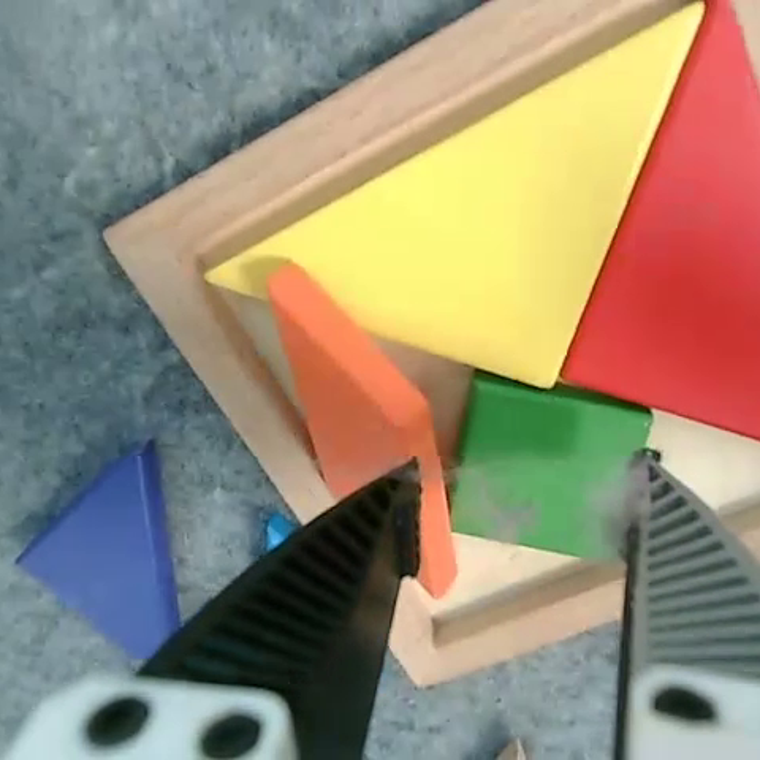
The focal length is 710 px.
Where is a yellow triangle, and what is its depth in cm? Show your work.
Position in the image: (488, 222)
Endpoints: (451, 135), (568, 345)
Span in pixels = sqrt((568 - 451)**2 + (345 - 135)**2) = 240 px
Real span ~ 4.3 cm
Depth = focal length * real span / span in pixels = 710 * 4.3 / 240 = 12.7 cm
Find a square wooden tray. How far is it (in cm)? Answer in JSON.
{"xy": [173, 262], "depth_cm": 13.2}
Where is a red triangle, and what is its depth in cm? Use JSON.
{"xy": [725, 285], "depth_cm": 12.6}
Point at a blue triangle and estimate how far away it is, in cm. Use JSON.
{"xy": [100, 547], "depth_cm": 15.7}
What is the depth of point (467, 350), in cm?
13.4
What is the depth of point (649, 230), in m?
0.12
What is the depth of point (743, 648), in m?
0.08
